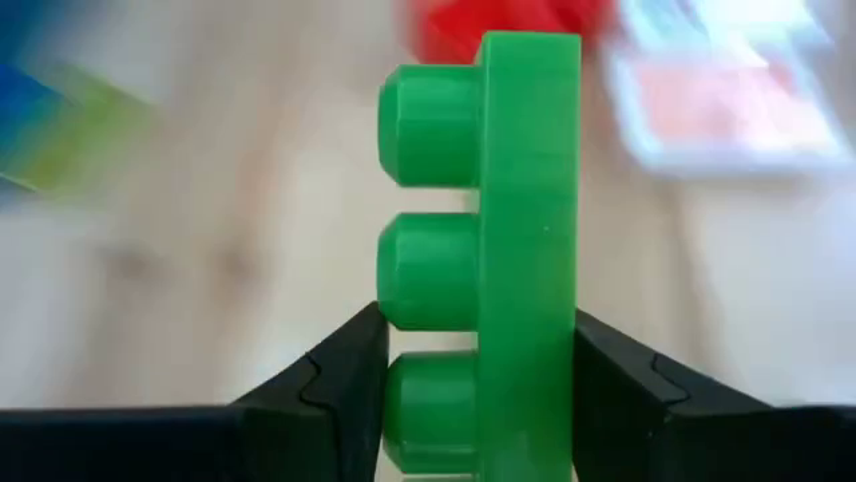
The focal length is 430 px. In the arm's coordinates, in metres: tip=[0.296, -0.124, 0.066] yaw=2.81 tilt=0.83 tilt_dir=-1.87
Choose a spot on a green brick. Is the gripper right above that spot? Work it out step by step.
Green brick: pixel (495, 241)
Going straight down, the gripper lands at: (470, 320)
Error right in the picture ≈ 0.003 m
Error up in the picture ≈ 0.005 m
Picture right, in the arm's axes = (cos(yaw), sin(yaw)) = (cos(2.81), sin(2.81)) = (-0.946, 0.326)
Picture up, in the arm's axes = (-sin(yaw), cos(yaw)) = (-0.326, -0.946)
Move = error right × picture right + error up × picture up = 0.003 × (-0.946, 0.326) + 0.005 × (-0.326, -0.946) = (-0.004, -0.004) m
Target = tip + move = (0.296, -0.124) + (-0.004, -0.004) = (0.292, -0.128) m
Length of the move = √((-0.004)² + (-0.004)²) = 0.006 m
Lined up (within 0.02 m)? 0.006 < 0.02, so yes
